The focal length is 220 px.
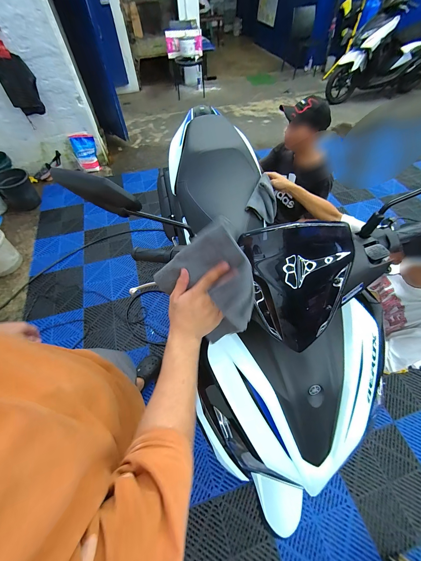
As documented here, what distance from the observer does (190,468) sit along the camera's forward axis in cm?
29.6

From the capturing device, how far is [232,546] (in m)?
0.964

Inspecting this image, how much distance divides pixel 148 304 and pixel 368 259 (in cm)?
139.5

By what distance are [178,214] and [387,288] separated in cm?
113.2

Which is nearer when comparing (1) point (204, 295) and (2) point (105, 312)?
(1) point (204, 295)

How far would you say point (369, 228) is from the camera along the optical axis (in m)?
0.433

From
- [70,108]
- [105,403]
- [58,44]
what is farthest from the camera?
[70,108]

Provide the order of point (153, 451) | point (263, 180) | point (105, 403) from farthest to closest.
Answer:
1. point (263, 180)
2. point (105, 403)
3. point (153, 451)

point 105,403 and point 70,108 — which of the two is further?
point 70,108

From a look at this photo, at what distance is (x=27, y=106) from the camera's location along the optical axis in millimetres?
1615

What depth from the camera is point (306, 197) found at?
0.965 metres

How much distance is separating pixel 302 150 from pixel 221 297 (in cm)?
121.3

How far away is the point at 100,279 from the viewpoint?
164.1cm

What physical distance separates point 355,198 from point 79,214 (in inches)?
99.42

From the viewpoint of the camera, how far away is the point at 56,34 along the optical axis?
4.654 ft

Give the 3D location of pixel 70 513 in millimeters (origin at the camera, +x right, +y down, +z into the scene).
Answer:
(-111, 184, 176)

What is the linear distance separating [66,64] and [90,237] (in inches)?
47.01

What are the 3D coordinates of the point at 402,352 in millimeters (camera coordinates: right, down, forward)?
(676, 253, 783)

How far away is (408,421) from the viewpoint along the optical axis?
3.798 ft

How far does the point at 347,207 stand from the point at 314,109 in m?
1.371

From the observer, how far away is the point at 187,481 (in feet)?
0.912

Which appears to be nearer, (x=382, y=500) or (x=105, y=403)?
(x=105, y=403)

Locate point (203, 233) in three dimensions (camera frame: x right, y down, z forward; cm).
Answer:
(-1.2, -8.7, 41.2)
